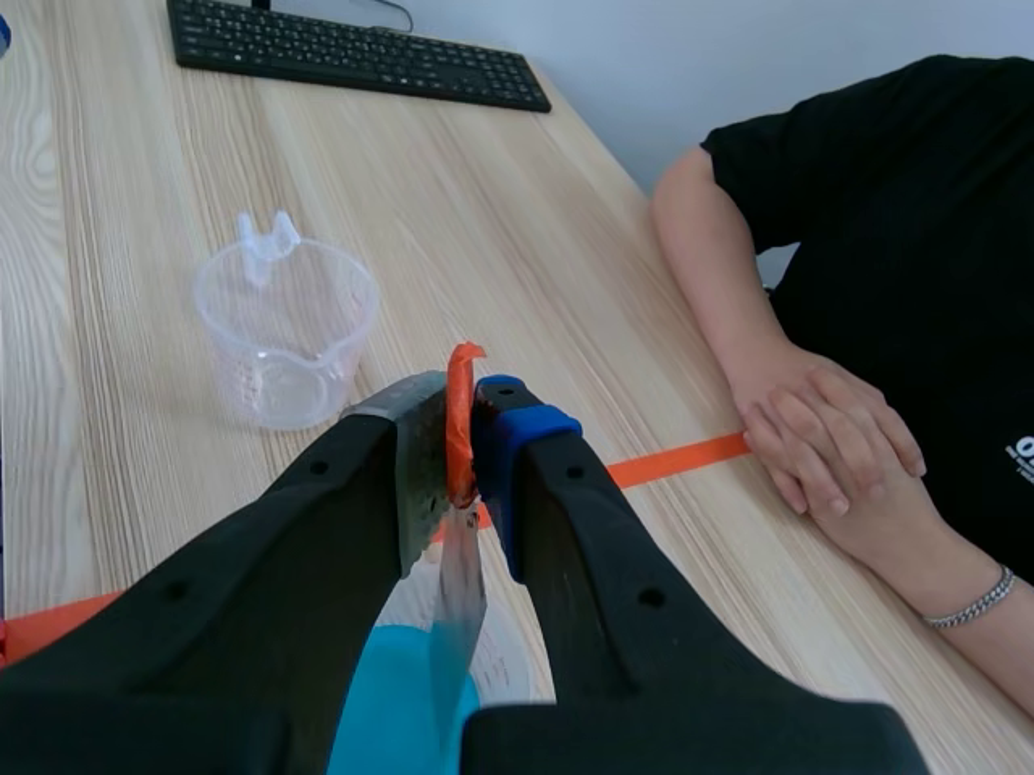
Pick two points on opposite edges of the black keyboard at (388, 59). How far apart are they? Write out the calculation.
Real size ≈ 41.0 cm
Edge pixels: (171, 30), (534, 79)
Size in the image = √((534 − 171)² + (79 − 30)²) = 366 px
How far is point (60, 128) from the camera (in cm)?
48.8
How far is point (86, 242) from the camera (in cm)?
42.6
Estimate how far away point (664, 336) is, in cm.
57.3
